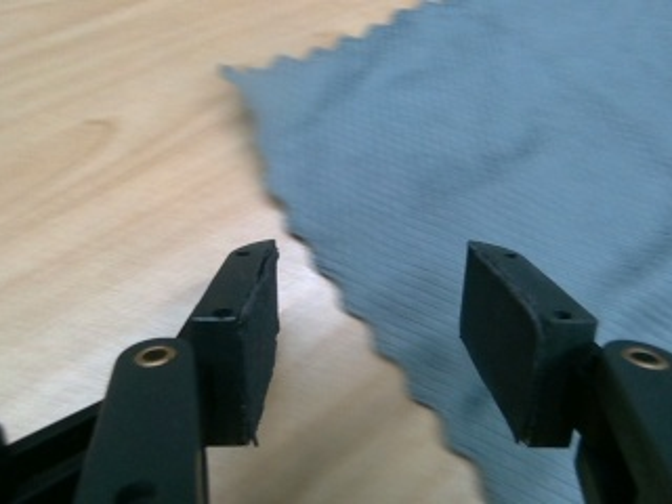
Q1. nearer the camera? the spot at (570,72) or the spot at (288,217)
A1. The spot at (288,217).

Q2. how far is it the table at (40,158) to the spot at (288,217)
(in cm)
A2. 7.6 cm.

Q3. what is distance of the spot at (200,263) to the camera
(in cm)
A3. 12.0 cm.

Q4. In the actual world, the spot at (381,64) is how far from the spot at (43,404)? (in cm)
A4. 14.6 cm.

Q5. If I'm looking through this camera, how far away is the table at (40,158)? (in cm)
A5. 13.2 cm.

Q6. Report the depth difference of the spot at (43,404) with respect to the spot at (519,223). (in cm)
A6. -3.6 cm.

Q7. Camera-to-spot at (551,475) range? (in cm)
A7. 10.3 cm.

